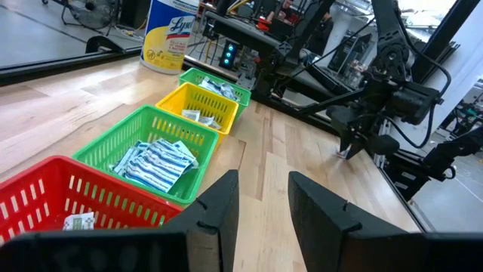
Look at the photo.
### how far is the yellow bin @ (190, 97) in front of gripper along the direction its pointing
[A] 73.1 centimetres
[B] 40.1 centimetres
[B] 40.1 centimetres

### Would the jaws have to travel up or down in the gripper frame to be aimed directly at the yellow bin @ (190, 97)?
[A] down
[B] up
[A] down

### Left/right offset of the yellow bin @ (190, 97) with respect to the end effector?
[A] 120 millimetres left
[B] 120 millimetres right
[A] 120 millimetres left

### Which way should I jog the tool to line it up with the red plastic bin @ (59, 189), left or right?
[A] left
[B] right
[A] left

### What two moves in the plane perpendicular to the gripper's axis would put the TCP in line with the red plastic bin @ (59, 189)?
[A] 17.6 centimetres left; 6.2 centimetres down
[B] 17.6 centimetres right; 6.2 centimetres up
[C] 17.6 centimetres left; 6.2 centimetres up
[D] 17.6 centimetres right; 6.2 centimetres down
[A] 17.6 centimetres left; 6.2 centimetres down

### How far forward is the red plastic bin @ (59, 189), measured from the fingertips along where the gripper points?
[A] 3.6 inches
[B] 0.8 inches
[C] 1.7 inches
[A] 3.6 inches

